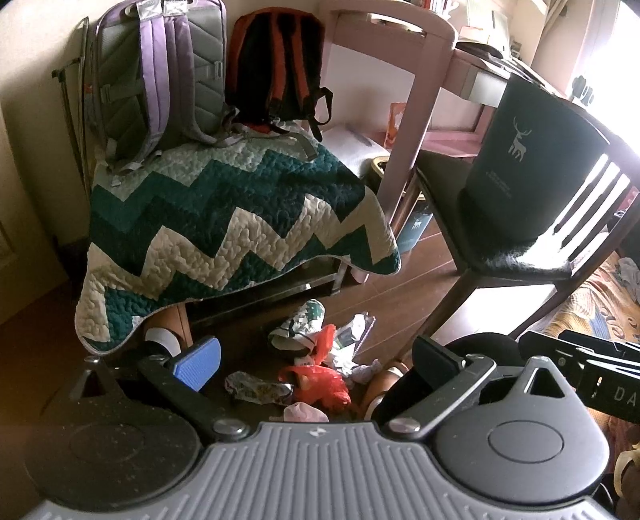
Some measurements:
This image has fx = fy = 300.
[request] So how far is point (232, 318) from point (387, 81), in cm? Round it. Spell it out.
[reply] One hundred three centimetres
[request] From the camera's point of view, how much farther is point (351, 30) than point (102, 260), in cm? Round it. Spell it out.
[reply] Twenty-two centimetres
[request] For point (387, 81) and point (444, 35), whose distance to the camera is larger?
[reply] Point (387, 81)
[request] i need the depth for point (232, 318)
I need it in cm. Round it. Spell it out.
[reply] Eighty-two centimetres
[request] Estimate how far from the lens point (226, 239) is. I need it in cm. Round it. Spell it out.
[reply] Fifty-three centimetres
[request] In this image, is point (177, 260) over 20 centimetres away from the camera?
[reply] Yes
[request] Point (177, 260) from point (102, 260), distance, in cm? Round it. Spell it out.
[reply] Fourteen centimetres
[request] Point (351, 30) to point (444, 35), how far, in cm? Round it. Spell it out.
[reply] Thirty-five centimetres
